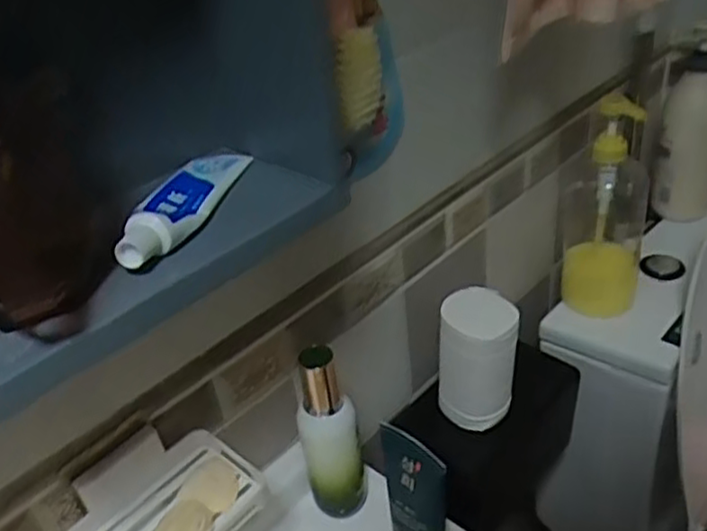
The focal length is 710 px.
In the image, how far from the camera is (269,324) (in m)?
0.594

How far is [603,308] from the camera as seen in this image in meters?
1.017

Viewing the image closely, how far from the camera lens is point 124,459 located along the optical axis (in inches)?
19.72

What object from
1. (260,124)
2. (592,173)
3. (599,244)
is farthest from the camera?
(599,244)

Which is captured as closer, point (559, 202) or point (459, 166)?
point (559, 202)

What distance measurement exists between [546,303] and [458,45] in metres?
0.414

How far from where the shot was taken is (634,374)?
0.823m

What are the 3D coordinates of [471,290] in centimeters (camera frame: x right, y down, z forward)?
(11.9, 2.5, 71.6)

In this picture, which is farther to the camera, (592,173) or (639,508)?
(639,508)

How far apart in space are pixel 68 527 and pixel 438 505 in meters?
0.256

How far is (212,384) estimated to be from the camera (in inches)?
22.20

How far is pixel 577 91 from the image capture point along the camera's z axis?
84.2 cm

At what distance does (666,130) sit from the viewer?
3.362 feet

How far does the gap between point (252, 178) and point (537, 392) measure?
55.8 centimetres

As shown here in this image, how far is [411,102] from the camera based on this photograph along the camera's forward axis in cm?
96.4

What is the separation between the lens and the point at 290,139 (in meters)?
0.434

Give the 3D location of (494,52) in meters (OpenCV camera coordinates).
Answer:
(0.138, -0.208, 0.696)

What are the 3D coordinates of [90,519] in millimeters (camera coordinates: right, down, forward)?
(-180, 174, 486)

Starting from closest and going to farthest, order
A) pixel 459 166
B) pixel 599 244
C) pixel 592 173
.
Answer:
pixel 592 173 → pixel 599 244 → pixel 459 166

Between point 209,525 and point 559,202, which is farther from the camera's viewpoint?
point 559,202

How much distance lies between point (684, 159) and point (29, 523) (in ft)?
3.106

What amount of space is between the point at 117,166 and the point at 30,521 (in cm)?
24.9

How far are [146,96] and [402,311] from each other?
388 mm
